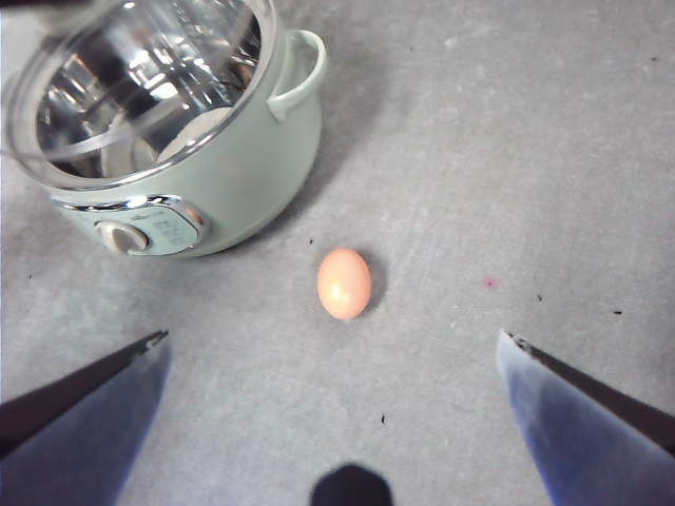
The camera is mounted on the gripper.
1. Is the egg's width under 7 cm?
Yes.
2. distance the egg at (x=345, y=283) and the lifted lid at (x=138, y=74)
28.9 cm.
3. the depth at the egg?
36.7 cm.
